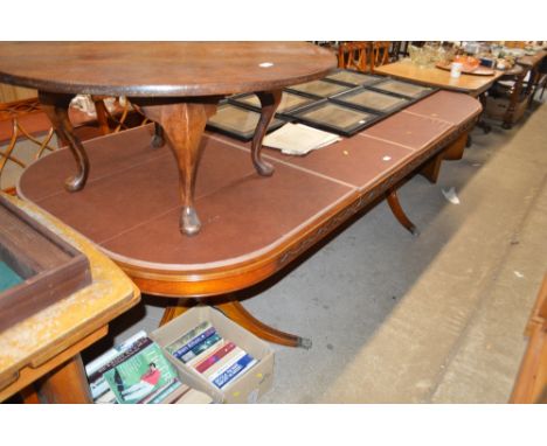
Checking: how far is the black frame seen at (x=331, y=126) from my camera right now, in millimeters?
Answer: 2818
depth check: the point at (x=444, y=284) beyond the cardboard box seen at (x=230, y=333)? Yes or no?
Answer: yes
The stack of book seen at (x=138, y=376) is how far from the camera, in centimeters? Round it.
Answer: 222
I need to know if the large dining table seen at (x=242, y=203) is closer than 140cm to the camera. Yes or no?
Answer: no
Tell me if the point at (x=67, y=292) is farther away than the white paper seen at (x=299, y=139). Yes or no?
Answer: no
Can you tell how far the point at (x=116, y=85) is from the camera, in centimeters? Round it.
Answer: 164
